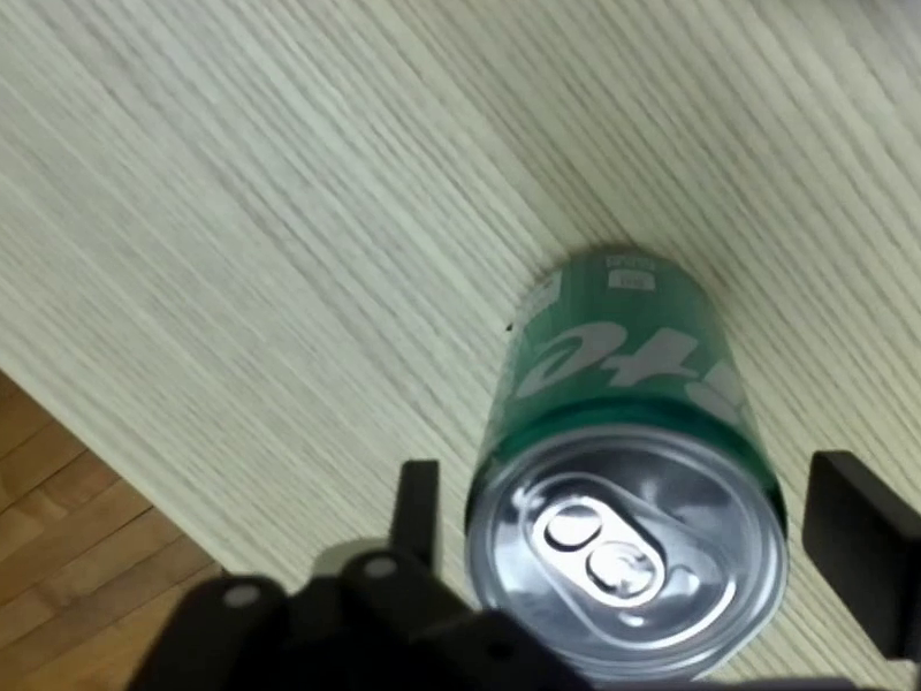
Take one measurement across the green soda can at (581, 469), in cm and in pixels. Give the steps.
True span ≈ 4.9 cm
Opposite edges: (473, 477), (765, 456)
Span in the image = √((765 − 473)² + (477 − 456)²) = 293 px
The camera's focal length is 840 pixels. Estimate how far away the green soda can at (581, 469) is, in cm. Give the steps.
Depth = focal length × true span / span in the image = 840 × 4.9 / 293 = 14.0 cm
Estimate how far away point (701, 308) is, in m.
0.195
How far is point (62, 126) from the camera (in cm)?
22.7
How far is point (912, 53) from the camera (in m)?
0.196
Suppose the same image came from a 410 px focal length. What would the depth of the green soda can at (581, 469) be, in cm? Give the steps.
Depth = focal length × true span / span in the image = 410 × 4.9 / 293 = 6.9 cm
